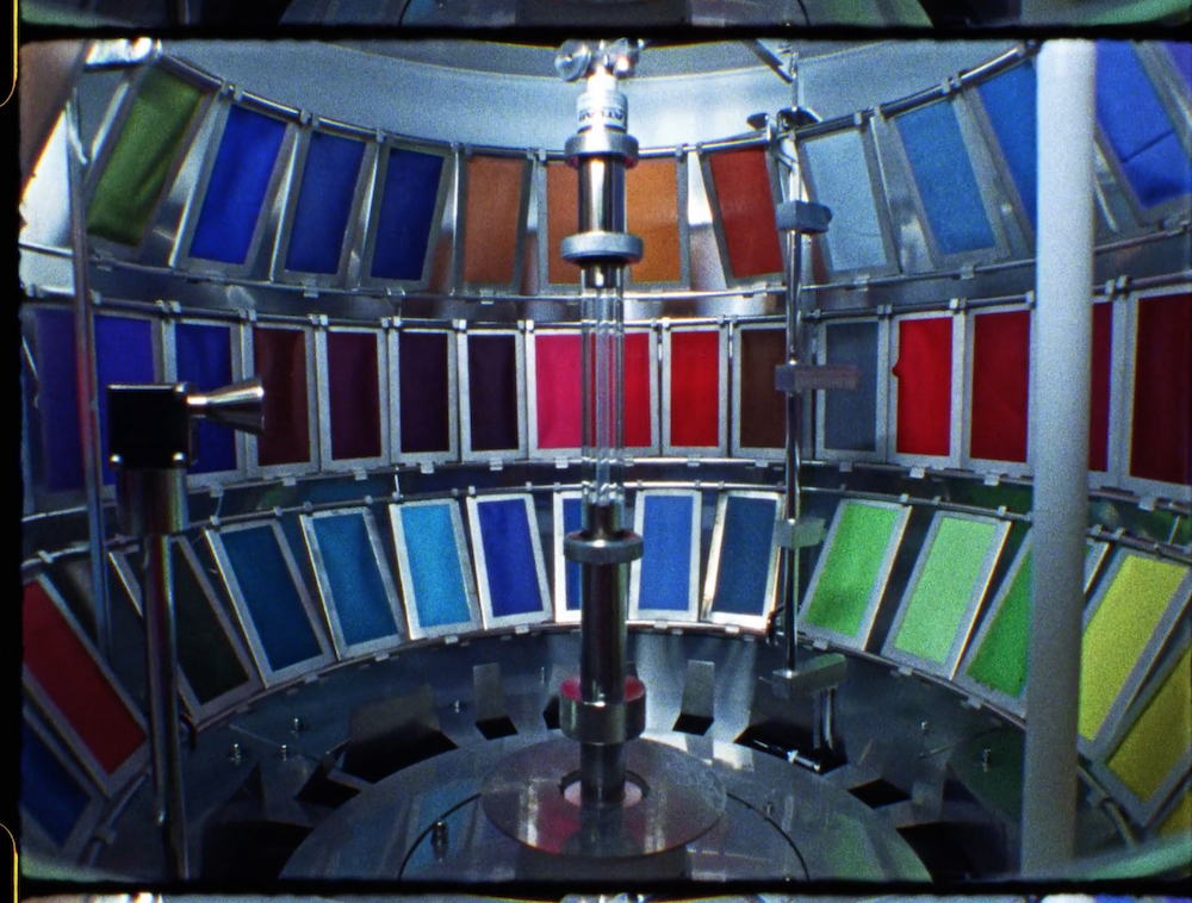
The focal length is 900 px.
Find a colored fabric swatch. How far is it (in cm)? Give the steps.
Pixel: (76, 683)
Edge pixels: (24, 595), (124, 761)
Span in the image = √((124 - 24)² + (761 - 595)²) = 194 px
Actual span ≈ 12.9 cm
Depth = focal length · actual span / span in the image = 900 · 12.9 / 194 = 59.8 cm
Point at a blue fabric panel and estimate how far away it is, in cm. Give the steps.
Pixel: (59, 400)
Edge pixels: (54, 310), (63, 489)
Span in the image = √((63 - 54)² + (489 - 310)²) = 179 px
Actual span ≈ 11.5 cm
Depth = focal length · actual span / span in the image = 900 · 11.5 / 179 = 57.8 cm
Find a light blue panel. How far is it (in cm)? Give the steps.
Pixel: (846, 199)
Edge pixels: (831, 135), (862, 266)
Span in the image = √((862 - 831)² + (266 - 135)²) = 135 px
Actual span ≈ 13.9 cm
Depth = focal length · actual span / span in the image = 900 · 13.9 / 135 = 92.7 cm
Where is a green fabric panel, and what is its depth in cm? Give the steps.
Pixel: (142, 159)
Edge pixels: (107, 238), (175, 78)
Span in the image = √((175 - 107)² + (238 - 78)²) = 174 px
Actual span ≈ 13.9 cm
Depth = focal length · actual span / span in the image = 900 · 13.9 / 174 = 71.9 cm
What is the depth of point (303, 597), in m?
0.843
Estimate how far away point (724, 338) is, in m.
0.988
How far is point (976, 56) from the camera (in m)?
0.804
